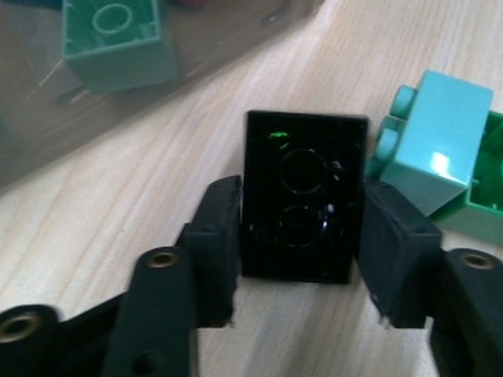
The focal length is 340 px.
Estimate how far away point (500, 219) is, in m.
0.091
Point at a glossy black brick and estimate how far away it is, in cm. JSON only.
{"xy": [301, 200], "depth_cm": 8.6}
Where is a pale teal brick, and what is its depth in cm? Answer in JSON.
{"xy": [439, 142], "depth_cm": 8.8}
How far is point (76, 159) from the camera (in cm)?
12.5
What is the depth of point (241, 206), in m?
0.089
